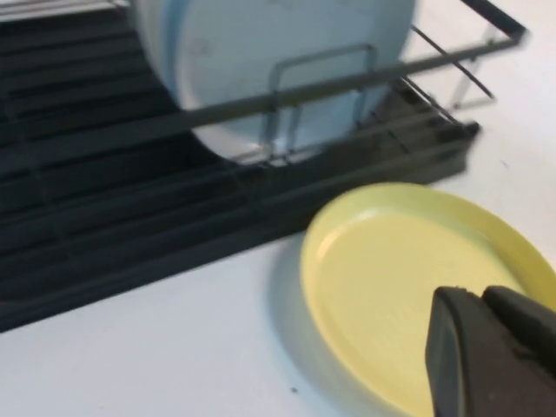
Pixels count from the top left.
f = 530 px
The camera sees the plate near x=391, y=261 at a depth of 38.0 centimeters.
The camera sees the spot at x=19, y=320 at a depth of 33.6 centimeters.
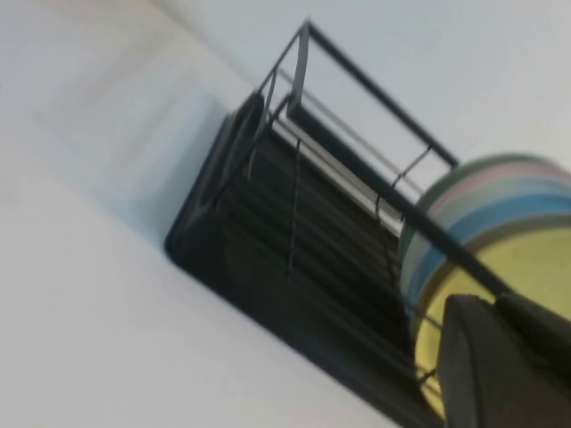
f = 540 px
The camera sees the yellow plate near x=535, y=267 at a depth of 40.6 centimeters.
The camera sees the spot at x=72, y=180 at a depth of 38.4 centimeters.
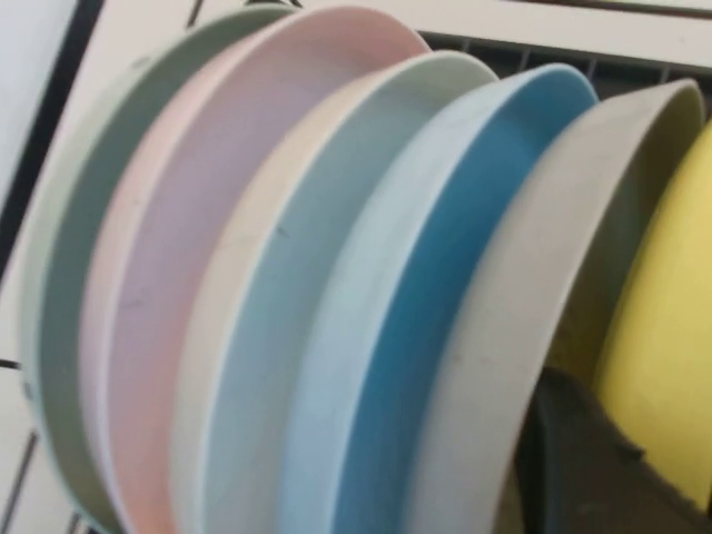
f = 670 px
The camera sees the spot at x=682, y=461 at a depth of 9.9 centimeters.
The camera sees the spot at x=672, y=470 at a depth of 10.1 centimeters.
